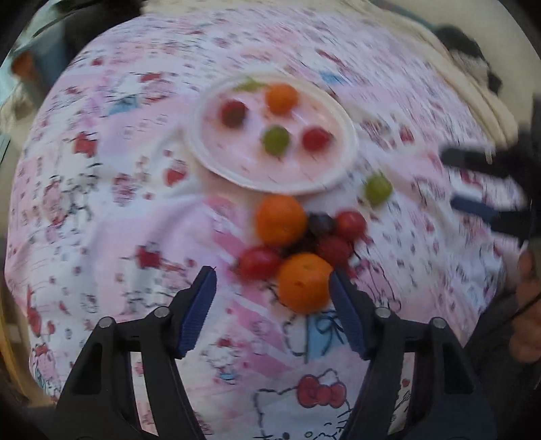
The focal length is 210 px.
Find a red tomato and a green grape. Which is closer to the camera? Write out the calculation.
Red tomato: at (258, 263), depth ≈ 15.6 cm
Green grape: at (275, 138), depth ≈ 20.3 cm
Depths: 15.6 < 20.3
Closer to the camera: red tomato
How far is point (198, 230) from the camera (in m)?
0.171
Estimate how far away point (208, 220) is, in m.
0.177
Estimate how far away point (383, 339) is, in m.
0.055
